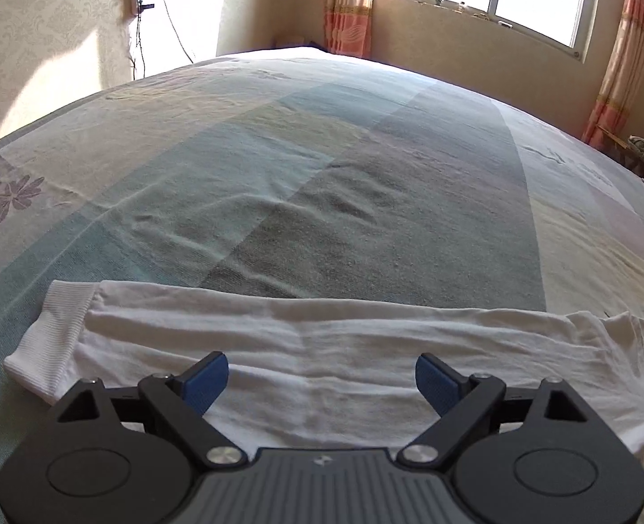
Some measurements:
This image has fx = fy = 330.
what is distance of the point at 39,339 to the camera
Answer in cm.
15cm
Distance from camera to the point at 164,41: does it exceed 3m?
No
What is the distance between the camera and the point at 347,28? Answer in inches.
71in
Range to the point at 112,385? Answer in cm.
14cm
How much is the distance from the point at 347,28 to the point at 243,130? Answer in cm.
199cm
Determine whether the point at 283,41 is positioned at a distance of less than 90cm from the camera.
No
